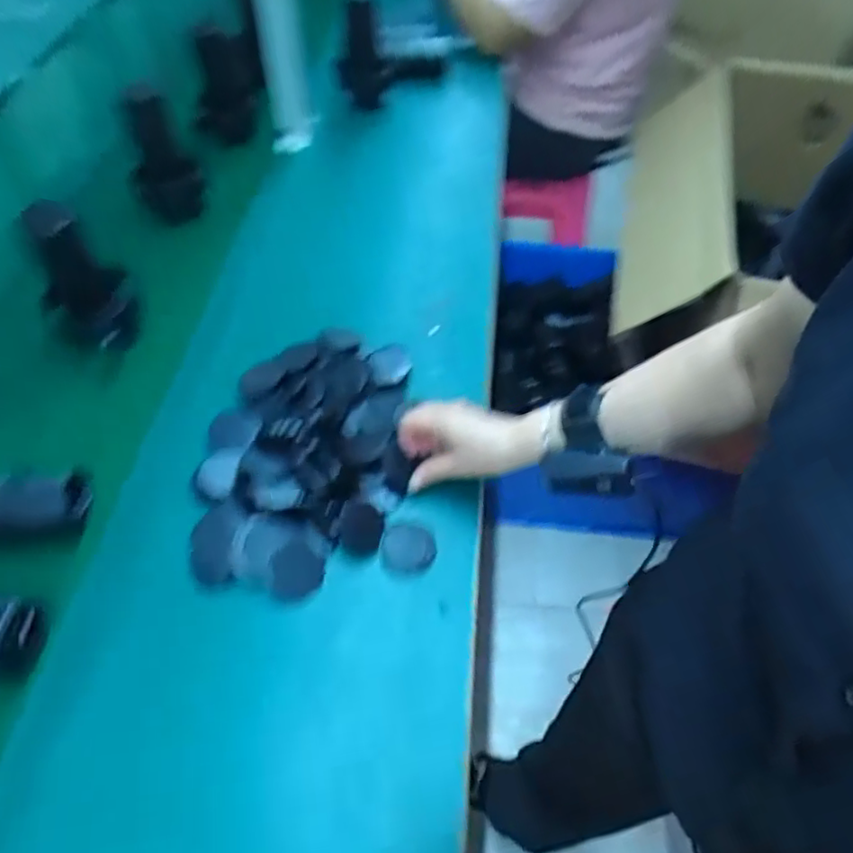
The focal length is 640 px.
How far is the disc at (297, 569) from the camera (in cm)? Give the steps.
Endpoints: (297, 537), (297, 600)
True size ~ 5.6 cm
Apparent size = 600 - 537 = 63 px
Distance = focal length * true size / apparent size = 640 * 5.6 / 63 = 56.9 cm
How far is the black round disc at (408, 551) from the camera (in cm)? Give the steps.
Endpoints: (379, 547), (436, 548)
True size ~ 5.3 cm
Apparent size = sqrt((436 - 379)**2 + (548 - 547)**2) = 57 px
Distance = focal length * true size / apparent size = 640 * 5.3 / 57 = 59.5 cm
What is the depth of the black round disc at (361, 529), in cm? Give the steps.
Endpoints: (361, 500), (361, 558)
True size ~ 5.3 cm
Apparent size = 558 - 500 = 58 px
Distance = focal length * true size / apparent size = 640 * 5.3 / 58 = 58.5 cm
